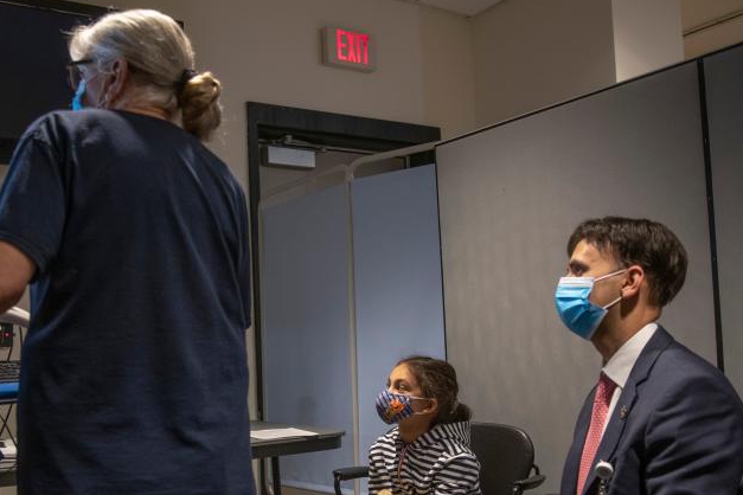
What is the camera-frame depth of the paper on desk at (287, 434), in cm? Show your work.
Edge pixels: (250, 437), (314, 432)
True size across the view: about 19.1 cm
Size in pixels = sqrt((314 - 250)^2 + (437 - 432)^2) = 64 px
Focal length: about 800 px
Distance = focal length * true size / size in pixels = 800 * 19.1 / 64 = 238.8 cm
